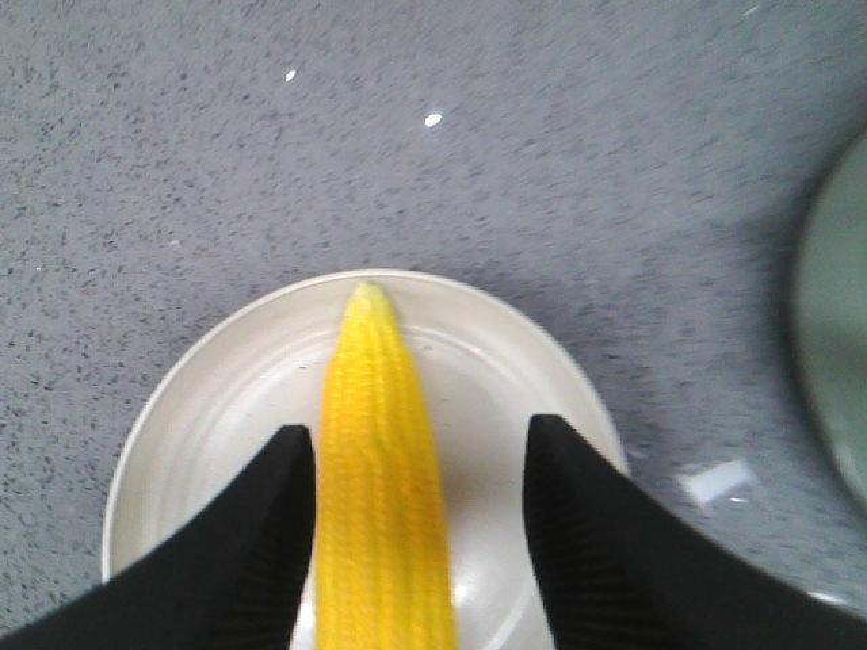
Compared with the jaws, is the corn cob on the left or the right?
Left
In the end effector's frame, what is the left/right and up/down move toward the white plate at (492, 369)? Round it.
Right 3 cm, down 6 cm
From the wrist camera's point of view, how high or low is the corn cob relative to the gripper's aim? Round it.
Down 10 cm
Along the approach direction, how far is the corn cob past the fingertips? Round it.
7 cm
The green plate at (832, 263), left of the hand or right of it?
Right
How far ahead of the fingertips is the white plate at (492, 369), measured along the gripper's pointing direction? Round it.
15 cm
